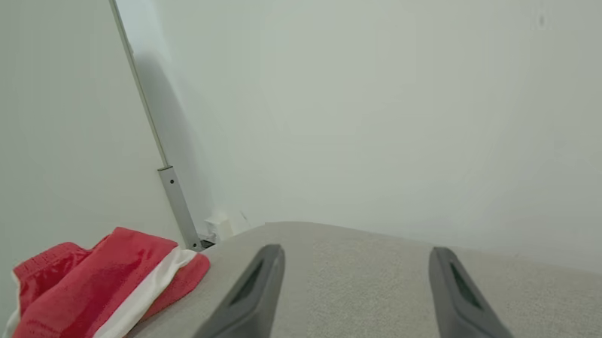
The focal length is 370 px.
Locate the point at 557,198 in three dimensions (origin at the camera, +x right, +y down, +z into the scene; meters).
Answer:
(0.387, 0.043, 0.508)

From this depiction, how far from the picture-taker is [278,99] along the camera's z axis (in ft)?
2.884

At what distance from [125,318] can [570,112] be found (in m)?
0.582

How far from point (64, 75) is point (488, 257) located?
97.9 centimetres

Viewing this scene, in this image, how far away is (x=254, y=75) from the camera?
2.980ft

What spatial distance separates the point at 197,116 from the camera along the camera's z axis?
115.6cm

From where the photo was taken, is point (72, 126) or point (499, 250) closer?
point (499, 250)

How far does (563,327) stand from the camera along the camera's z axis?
0.768 feet

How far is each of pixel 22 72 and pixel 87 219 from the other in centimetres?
34.7

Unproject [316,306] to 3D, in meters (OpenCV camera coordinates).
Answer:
(0.014, 0.130, 0.342)

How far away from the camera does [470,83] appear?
55.1cm

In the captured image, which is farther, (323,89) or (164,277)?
(323,89)

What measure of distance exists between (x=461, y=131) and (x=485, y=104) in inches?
2.35

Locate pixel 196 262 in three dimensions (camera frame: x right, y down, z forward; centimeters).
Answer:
(-12.2, 11.1, 44.8)

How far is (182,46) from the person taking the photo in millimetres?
1066

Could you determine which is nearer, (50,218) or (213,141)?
(50,218)

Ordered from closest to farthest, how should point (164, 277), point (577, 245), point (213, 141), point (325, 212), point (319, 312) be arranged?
point (319, 312) → point (164, 277) → point (577, 245) → point (325, 212) → point (213, 141)

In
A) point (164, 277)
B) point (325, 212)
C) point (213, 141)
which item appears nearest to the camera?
point (164, 277)

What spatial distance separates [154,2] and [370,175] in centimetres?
76.3

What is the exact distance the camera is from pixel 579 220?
49.3cm

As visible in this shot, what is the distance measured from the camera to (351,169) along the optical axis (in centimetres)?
79.3

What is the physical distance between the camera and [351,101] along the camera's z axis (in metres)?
0.732

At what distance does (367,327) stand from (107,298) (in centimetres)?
25.9
